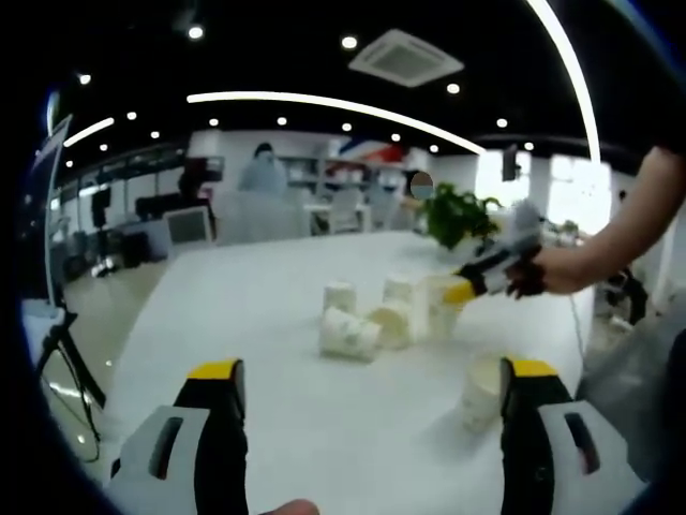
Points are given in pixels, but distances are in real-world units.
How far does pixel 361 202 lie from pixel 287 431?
3.26m

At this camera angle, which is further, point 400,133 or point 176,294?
point 400,133

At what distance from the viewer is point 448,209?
0.74 meters

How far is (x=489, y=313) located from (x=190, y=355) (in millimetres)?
617

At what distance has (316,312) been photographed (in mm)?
461

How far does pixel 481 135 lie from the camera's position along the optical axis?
424.6cm

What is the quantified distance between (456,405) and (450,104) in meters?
4.90

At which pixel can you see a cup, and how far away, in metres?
[480, 392], 0.169 metres

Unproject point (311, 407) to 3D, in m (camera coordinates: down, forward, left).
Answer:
(0.176, 0.236, 0.069)

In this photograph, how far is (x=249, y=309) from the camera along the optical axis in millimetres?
443

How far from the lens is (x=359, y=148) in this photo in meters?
5.28

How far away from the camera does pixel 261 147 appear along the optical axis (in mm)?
2109

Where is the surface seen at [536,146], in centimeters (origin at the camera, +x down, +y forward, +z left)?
(-274.8, 373.2, -396.6)

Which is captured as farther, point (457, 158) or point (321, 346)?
point (457, 158)

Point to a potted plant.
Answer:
(456, 215)

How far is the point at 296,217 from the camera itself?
1.14m

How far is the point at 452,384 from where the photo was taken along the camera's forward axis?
0.913ft

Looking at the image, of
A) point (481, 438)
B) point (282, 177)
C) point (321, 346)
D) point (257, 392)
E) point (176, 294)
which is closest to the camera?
point (481, 438)

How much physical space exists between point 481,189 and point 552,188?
76.64 inches
